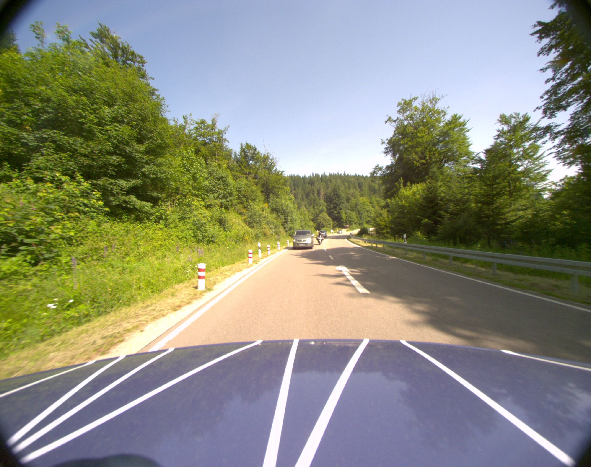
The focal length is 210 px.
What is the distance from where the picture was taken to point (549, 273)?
5.14 meters

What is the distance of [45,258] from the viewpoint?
17.6 feet

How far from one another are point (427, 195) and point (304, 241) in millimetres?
13836

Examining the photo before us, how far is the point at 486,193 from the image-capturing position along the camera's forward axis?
16324mm

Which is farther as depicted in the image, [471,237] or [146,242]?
[471,237]

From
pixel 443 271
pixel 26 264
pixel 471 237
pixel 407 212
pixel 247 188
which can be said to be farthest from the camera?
pixel 247 188

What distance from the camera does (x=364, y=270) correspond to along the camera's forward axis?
359 inches

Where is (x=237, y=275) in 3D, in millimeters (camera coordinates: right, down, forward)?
(-2450, 1638, 8551)

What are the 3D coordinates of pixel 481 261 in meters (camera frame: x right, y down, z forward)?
(6.33, 0.88, 7.10)

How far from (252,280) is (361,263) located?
612 cm

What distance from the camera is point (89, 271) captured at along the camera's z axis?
6.05 m

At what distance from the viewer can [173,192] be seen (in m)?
15.8

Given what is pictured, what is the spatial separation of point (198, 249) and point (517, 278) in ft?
45.0

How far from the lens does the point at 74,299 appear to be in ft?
14.6

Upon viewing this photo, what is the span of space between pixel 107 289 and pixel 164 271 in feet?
9.28

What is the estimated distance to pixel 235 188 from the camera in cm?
2637

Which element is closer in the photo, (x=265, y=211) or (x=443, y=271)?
(x=443, y=271)

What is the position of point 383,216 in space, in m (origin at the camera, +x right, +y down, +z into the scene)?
(14.33, -3.13, 34.24)

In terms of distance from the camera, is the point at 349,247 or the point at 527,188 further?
the point at 527,188

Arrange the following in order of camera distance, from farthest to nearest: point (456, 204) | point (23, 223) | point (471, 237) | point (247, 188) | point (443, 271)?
point (247, 188), point (456, 204), point (471, 237), point (443, 271), point (23, 223)

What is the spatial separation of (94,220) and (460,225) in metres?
22.5

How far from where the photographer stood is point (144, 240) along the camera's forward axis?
11156 millimetres

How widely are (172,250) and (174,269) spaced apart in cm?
321
